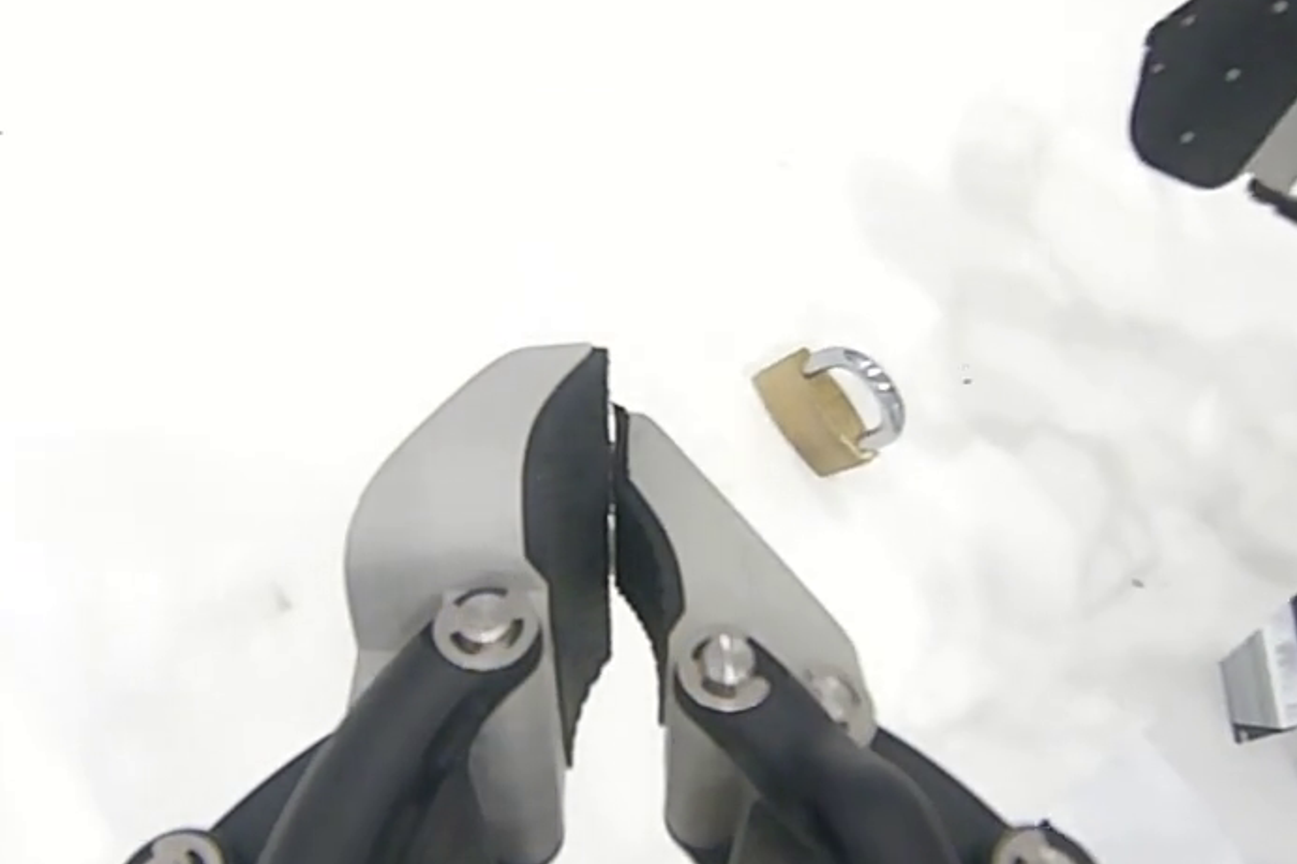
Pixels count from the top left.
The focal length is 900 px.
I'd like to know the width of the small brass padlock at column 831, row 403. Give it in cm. 4.4 cm.
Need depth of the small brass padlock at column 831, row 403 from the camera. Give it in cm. 31.9 cm.
